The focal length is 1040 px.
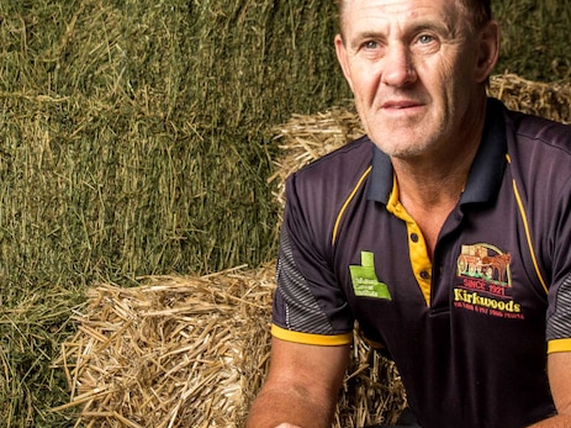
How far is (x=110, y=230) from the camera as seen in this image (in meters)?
3.08

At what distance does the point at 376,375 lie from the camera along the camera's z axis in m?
2.55

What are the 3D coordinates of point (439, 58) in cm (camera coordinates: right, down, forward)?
(29, -29, 192)

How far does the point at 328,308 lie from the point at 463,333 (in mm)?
291

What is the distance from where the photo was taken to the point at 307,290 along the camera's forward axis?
6.98 ft

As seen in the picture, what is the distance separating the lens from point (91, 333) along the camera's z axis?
271cm

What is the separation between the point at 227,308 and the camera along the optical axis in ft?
8.32

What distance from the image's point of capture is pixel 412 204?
2.02 meters

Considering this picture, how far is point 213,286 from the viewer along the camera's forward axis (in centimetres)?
270

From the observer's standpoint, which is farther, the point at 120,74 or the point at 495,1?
the point at 495,1

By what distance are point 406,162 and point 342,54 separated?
0.27 metres

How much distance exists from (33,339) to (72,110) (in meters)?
0.69

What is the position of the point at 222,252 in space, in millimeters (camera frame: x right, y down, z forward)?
(-196, 119, 3261)

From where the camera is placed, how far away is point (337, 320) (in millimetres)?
2106

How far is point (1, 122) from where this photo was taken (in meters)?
3.02

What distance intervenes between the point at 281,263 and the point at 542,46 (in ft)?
7.18

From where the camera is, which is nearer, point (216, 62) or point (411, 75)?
point (411, 75)

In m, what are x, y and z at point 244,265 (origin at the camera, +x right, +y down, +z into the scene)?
(-0.12, 0.15, 2.96)

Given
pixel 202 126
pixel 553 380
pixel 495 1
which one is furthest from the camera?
pixel 495 1

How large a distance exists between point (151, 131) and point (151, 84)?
196 mm

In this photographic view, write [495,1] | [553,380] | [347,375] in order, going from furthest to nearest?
[495,1] → [347,375] → [553,380]

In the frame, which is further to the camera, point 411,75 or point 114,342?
point 114,342

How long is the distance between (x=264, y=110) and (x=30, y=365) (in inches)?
44.7
